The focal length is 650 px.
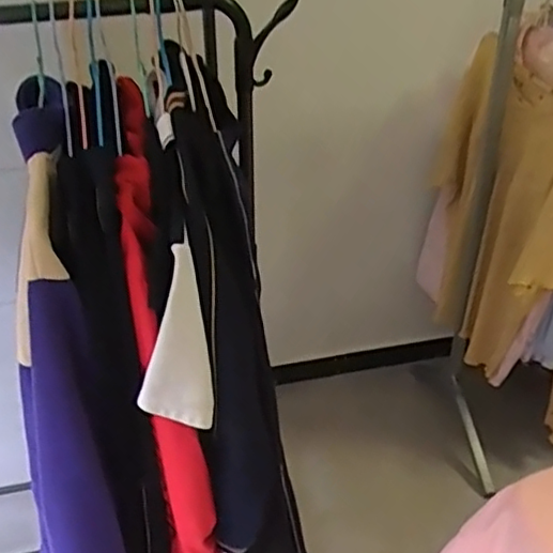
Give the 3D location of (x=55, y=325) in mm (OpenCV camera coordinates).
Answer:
(-268, 60, 781)

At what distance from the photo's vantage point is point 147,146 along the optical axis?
2.620 ft

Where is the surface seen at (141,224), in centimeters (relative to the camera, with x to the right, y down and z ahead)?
(-15.9, -6.1, 76.8)

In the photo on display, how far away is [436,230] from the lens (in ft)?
5.578

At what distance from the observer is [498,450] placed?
171.7cm

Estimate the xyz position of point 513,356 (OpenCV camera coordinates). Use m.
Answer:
(0.538, 0.183, 1.486)

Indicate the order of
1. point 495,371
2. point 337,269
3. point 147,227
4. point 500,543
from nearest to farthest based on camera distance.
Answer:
point 147,227, point 500,543, point 495,371, point 337,269

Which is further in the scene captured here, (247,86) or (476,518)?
(476,518)

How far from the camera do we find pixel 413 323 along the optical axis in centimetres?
206.2

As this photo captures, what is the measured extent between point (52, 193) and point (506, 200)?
946 millimetres

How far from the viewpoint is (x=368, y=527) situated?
5.721 ft

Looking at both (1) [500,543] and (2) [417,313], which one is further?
(2) [417,313]

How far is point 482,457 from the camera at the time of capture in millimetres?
1689

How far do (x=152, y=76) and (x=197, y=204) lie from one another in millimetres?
240

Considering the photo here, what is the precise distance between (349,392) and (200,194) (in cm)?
144.5

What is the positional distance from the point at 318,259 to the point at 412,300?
341 mm

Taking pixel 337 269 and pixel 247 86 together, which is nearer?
pixel 247 86

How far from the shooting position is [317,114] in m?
1.668

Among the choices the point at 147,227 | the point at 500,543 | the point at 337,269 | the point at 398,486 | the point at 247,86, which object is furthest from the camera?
the point at 337,269

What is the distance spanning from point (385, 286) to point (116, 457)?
1275 millimetres

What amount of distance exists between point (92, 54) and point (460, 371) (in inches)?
49.75

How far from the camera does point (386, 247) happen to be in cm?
198.1

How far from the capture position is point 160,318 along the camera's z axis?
2.497 feet
